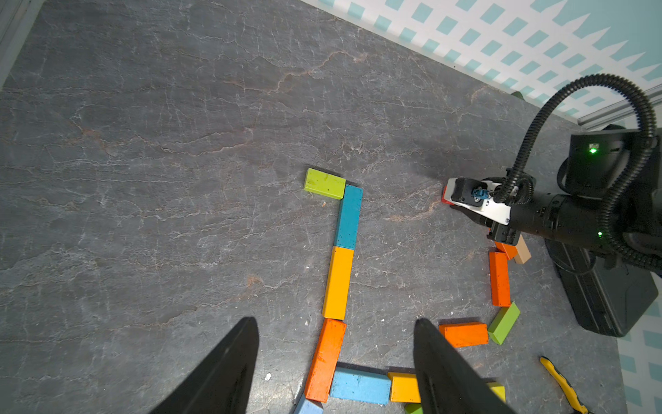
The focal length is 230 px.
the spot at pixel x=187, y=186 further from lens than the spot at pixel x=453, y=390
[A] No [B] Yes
[B] Yes
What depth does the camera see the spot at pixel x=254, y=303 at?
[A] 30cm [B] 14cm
[A] 30cm
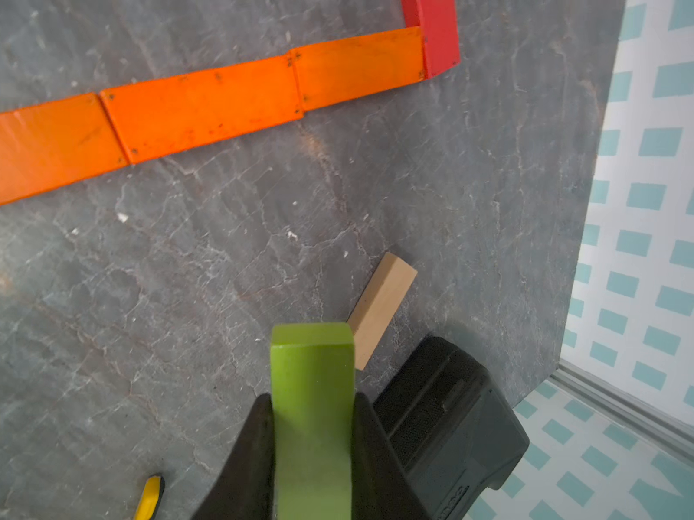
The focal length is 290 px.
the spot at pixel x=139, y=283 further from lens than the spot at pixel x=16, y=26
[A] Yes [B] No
[A] Yes
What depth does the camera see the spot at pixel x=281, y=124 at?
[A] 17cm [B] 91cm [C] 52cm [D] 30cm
[A] 17cm
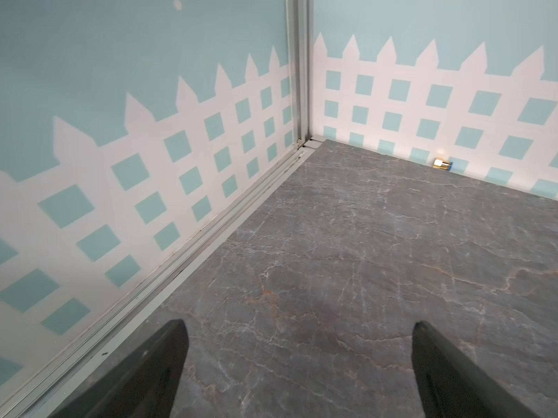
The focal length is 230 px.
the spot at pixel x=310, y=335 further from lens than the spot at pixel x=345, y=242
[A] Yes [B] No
[B] No
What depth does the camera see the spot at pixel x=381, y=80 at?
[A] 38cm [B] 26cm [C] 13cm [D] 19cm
[A] 38cm
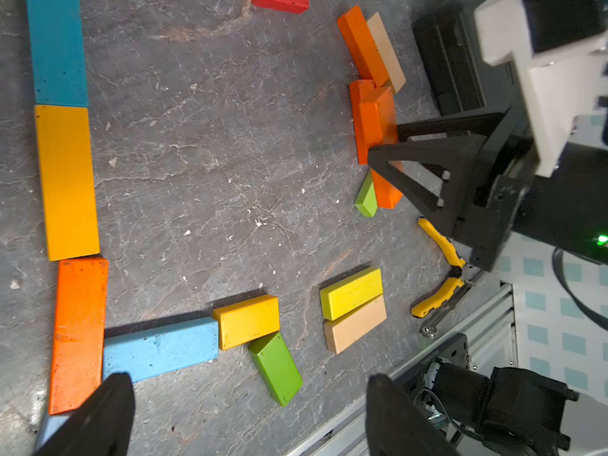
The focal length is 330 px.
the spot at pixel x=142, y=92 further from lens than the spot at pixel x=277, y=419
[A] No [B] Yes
[A] No
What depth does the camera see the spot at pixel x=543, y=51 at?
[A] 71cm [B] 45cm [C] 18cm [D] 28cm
[C] 18cm
